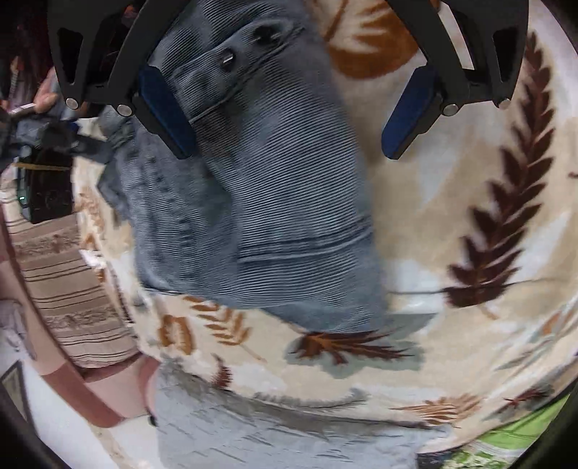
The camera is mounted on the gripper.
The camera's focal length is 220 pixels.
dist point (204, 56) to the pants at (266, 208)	8.8 cm.
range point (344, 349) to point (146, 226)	20.7 cm.
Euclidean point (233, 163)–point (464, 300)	17.5 cm.
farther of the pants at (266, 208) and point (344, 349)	Point (344, 349).
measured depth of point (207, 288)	13.3 cm.
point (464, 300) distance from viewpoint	11.3 cm.
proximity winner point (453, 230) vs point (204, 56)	Point (204, 56).
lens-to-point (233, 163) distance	11.0 cm.
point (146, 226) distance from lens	15.7 cm.
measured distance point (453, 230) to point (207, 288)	15.6 cm.
